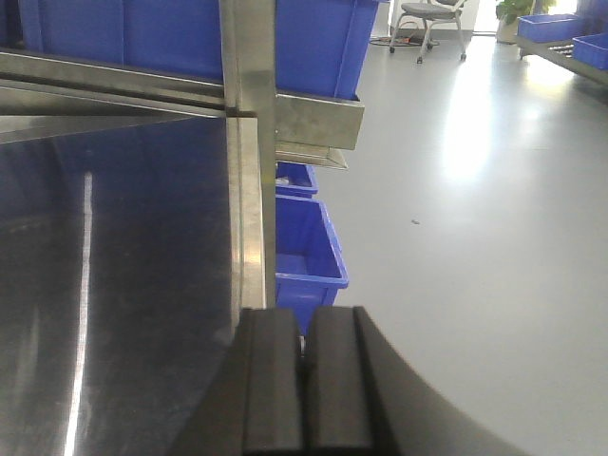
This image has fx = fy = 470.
depth reading for the blue crate at (309, 252) - 119.6 cm
the point at (142, 47) observed depth - 61.4 cm
closer one (the point at (492, 180), the point at (179, 192)) - the point at (179, 192)
